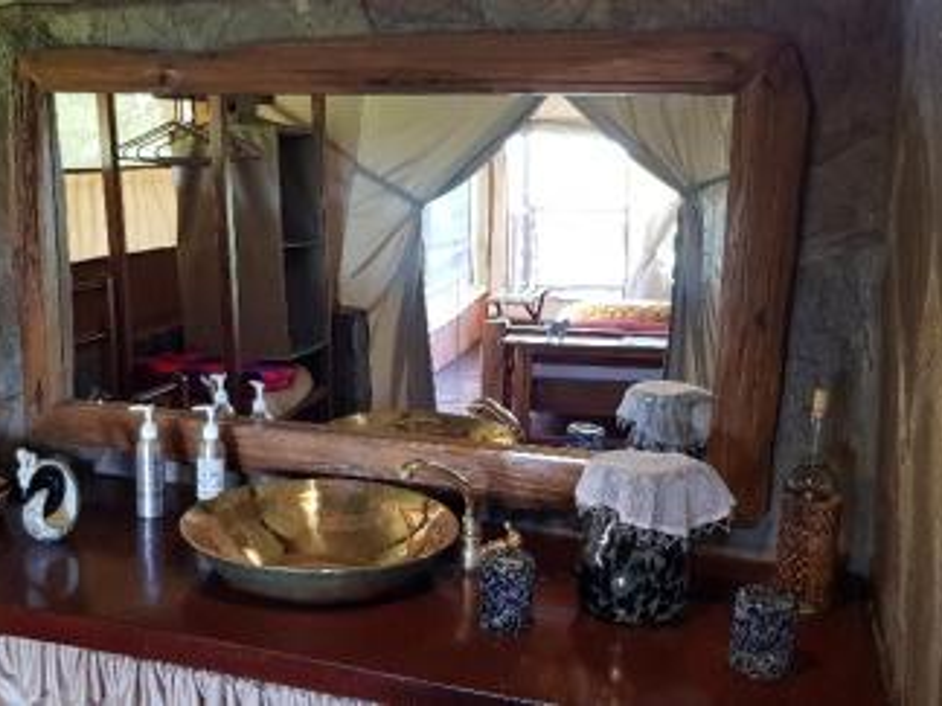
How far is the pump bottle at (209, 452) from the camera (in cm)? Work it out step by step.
Opposite edges: (209, 405), (209, 499)
Actual size ≈ 15.5 cm
Size in pixels = 499 - 405 = 94 px
Focal length ≈ 1140 px
Depth = focal length * actual size / size in pixels = 1140 * 15.5 / 94 = 188.0 cm
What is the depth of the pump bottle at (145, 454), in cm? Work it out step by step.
Opposite edges: (146, 403), (152, 519)
Actual size ≈ 19.4 cm
Size in pixels = sqrt((152 - 146)^2 + (519 - 403)^2) = 116 px
Depth = focal length * actual size / size in pixels = 1140 * 19.4 / 116 = 190.7 cm
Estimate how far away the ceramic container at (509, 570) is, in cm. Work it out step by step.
Opposite edges: (507, 520), (507, 633)
Actual size ≈ 14.8 cm
Size in pixels = 633 - 520 = 113 px
Depth = focal length * actual size / size in pixels = 1140 * 14.8 / 113 = 149.3 cm
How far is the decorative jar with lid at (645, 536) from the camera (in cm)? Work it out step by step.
Opposite edges: (654, 451), (654, 624)
Actual size ≈ 22.9 cm
Size in pixels = 624 - 451 = 173 px
Depth = focal length * actual size / size in pixels = 1140 * 22.9 / 173 = 150.9 cm
